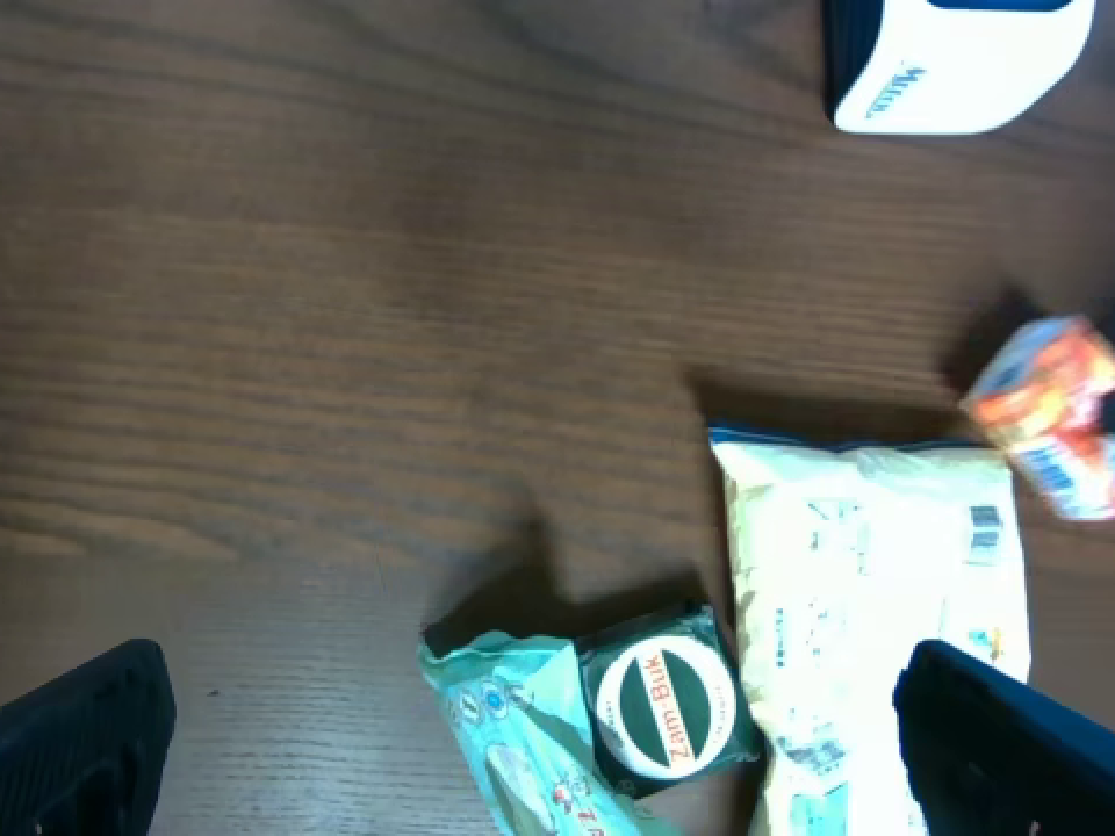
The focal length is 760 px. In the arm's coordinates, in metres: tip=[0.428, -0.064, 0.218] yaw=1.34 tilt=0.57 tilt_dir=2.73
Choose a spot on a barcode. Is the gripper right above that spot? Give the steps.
Barcode: at (983, 514)
Where the gripper would land: (463, 557)
Offset right in the picture ≈ 0.201 m
Offset up in the picture ≈ 0.020 m
Picture right, in the arm's axes = (cos(yaw), sin(yaw)) = (cos(1.34), sin(1.34)) = (0.229, 0.973)
Picture up, in the arm's axes = (-sin(yaw), cos(yaw)) = (-0.973, 0.229)
Move = offset right × picture right + offset up × picture up = 0.201 × (0.229, 0.973) + 0.020 × (-0.973, 0.229) = (0.027, 0.200) m
Target = tip + move = (0.428, -0.064) + (0.027, 0.200) = (0.455, 0.136) m
Distance to move = √(0.027² + 0.200²) = 0.202 m
Lined up (within 0.02 m)? 0.202 ≥ 0.02, so no
